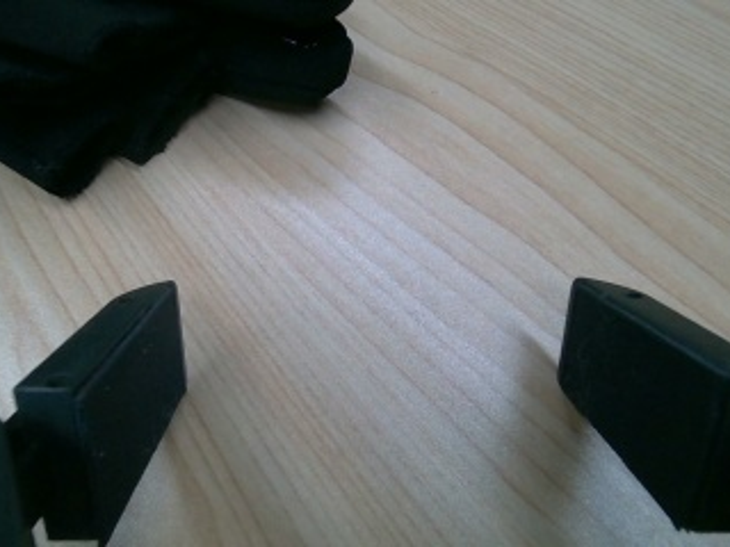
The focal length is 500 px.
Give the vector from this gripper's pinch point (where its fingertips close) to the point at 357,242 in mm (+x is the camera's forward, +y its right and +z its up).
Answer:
(5, -3, 14)

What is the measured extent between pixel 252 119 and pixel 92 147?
0.138ft

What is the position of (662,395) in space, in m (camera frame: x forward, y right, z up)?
(0.069, 0.040, -0.016)

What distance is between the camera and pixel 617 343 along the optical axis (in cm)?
7.7

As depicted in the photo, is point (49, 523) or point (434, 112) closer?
point (49, 523)

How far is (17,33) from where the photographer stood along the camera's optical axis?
109 mm

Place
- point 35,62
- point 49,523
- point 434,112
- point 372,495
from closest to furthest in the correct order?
1. point 49,523
2. point 372,495
3. point 35,62
4. point 434,112

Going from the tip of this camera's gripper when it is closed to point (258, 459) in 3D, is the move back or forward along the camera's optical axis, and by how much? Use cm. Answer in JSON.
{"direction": "back", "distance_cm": 2.0}

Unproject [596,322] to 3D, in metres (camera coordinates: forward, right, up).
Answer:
(0.081, 0.036, -0.008)

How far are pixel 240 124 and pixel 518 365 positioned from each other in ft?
0.308

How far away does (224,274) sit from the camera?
0.112m

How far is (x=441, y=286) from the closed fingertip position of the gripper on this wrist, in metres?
0.017

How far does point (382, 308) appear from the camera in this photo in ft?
0.361

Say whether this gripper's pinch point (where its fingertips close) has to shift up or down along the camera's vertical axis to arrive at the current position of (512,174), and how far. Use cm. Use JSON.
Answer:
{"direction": "up", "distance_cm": 3.2}

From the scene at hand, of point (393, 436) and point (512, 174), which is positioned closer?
point (393, 436)

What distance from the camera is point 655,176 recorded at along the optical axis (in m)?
0.134

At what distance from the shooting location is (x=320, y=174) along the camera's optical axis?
12.7 cm

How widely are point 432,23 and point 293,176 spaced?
0.076 metres

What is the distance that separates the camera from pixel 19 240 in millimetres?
112

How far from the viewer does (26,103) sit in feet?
0.378

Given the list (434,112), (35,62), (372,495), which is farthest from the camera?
(434,112)

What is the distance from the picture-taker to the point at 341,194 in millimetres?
124

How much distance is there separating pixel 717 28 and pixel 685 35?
1.2 cm

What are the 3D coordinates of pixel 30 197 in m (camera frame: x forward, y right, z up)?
(0.119, -0.084, 0.019)

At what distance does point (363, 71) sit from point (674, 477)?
125mm

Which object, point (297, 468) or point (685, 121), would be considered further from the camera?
point (685, 121)

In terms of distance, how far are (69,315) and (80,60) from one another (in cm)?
5.9
